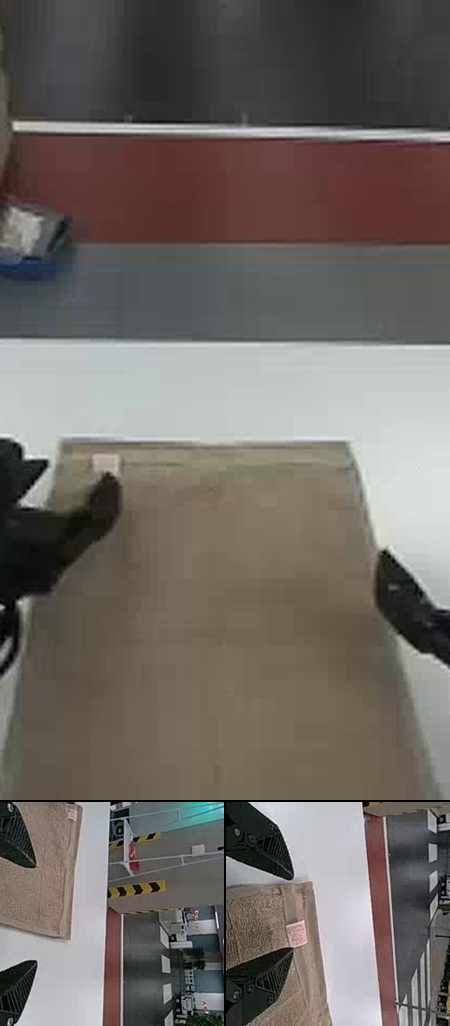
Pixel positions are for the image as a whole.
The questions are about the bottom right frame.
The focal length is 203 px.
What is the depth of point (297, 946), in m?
0.226
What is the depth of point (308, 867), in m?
0.255
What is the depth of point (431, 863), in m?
6.624
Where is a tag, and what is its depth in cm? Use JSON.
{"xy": [296, 933], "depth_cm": 22.2}
